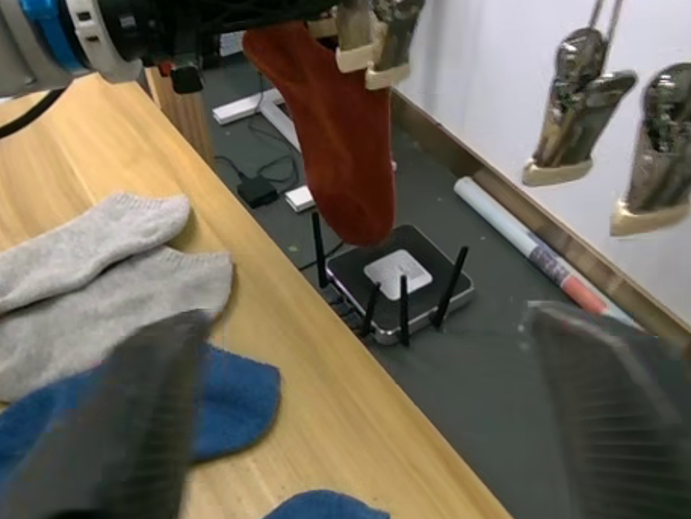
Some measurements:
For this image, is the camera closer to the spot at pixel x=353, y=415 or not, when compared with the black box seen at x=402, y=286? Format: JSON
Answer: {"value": true}
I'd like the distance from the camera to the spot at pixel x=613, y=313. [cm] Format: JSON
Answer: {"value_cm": 113.4}
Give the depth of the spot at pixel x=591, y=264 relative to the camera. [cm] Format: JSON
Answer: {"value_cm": 117.9}
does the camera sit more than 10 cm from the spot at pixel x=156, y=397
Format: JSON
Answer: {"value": false}
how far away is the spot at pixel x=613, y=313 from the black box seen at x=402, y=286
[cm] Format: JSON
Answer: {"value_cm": 41.8}
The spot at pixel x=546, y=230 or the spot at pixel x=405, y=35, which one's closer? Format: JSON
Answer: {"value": "spot at pixel x=405, y=35"}
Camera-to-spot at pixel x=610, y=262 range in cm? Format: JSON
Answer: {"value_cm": 114.0}
